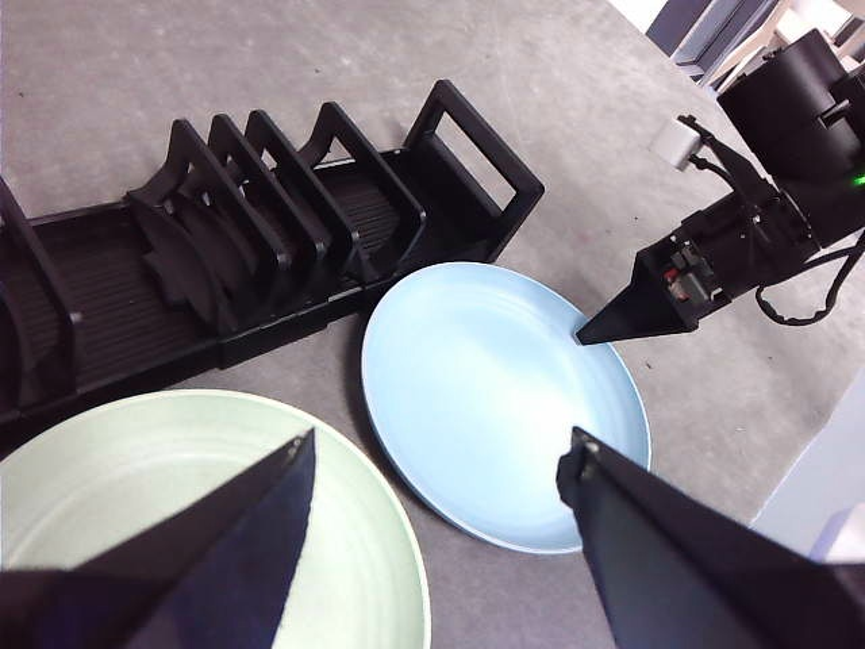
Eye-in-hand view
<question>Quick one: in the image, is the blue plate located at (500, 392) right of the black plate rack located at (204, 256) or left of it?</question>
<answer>Right</answer>
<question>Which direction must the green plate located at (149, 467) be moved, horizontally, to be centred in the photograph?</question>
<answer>Right</answer>
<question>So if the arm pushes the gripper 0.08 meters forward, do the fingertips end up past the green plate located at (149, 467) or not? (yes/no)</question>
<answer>No</answer>
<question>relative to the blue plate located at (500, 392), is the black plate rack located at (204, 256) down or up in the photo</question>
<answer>Up</answer>
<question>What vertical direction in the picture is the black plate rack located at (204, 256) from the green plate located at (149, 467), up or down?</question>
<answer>Up</answer>
